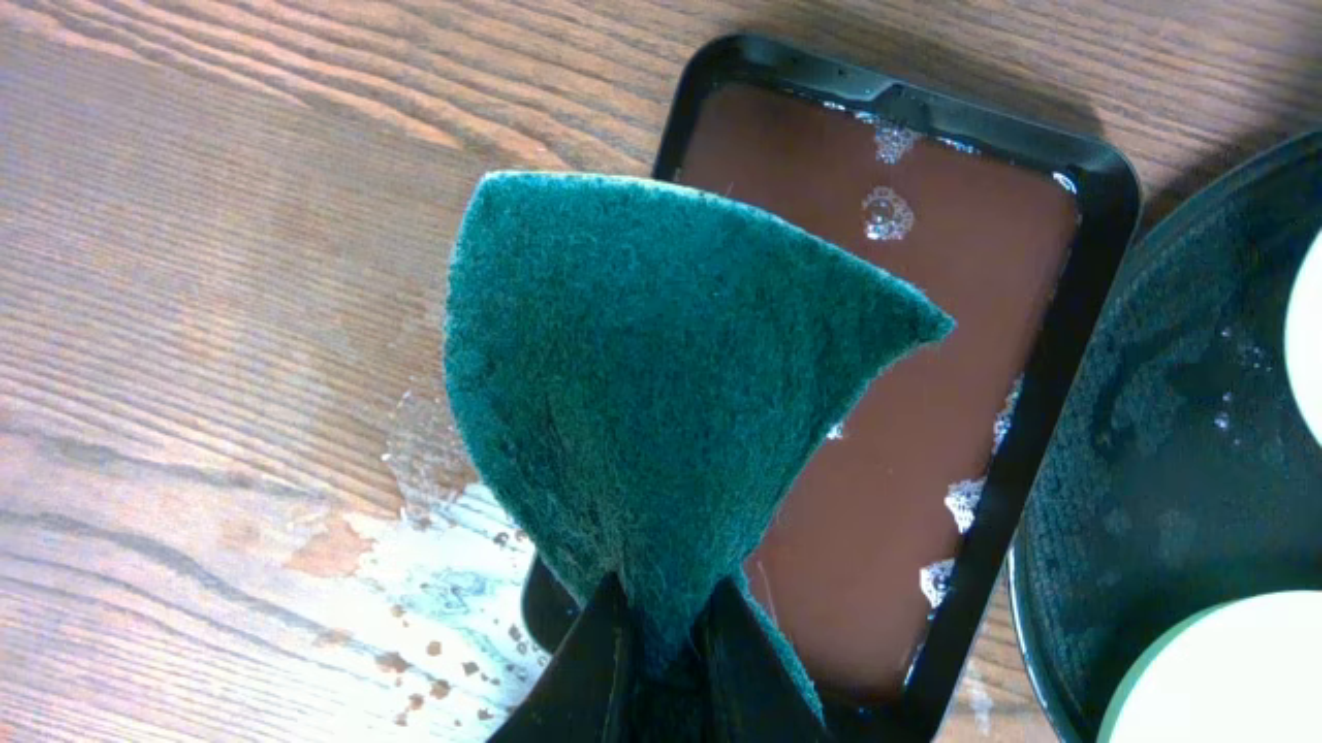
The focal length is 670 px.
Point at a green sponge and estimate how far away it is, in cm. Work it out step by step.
Location: (672, 333)
Opposite edges: (466, 216), (790, 486)
Span in pixels = √((790 − 466)² + (486 − 216)²) = 422 px
True span ≈ 5.9 cm
Distance = focal length × true span ÷ span in pixels = 670 × 5.9 ÷ 422 = 9.4 cm
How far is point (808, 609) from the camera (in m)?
0.315
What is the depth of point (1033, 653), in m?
0.304
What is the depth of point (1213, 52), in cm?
28.8
